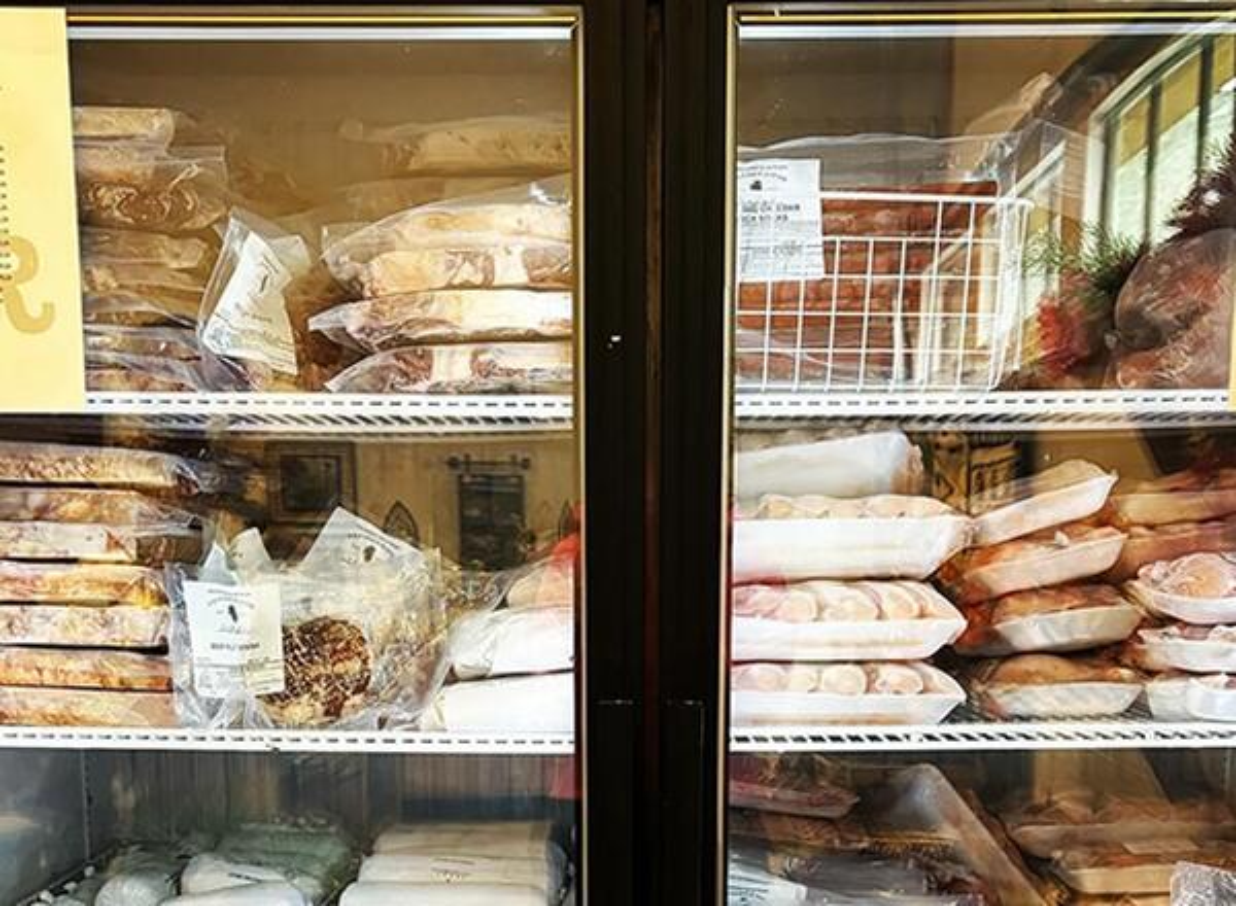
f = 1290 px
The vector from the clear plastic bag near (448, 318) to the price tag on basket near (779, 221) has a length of 1.2 feet.
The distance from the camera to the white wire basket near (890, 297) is 4.8 feet.
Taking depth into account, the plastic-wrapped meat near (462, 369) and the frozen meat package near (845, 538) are 1.5 feet apart.
